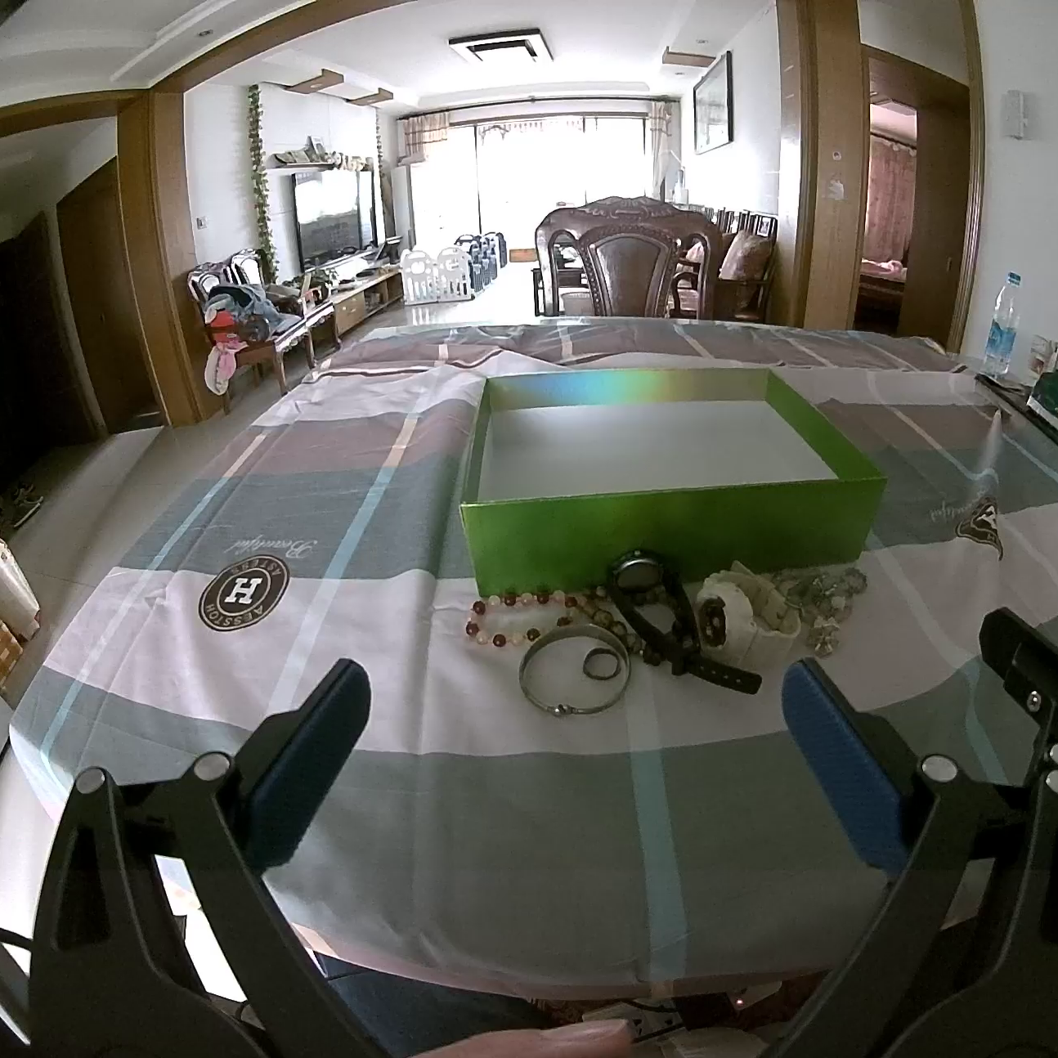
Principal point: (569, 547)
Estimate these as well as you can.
Q1. Suppose the camera sits at the origin with axes x right, y down, z forward. Where, in meters, is the jewelry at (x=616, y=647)?
A1. (0.024, 0.073, 0.277)

Q2. quick one: x, y, z of the round logo from the camera in meters? axes x right, y down, z forward.
A2. (-0.242, 0.052, 0.316)

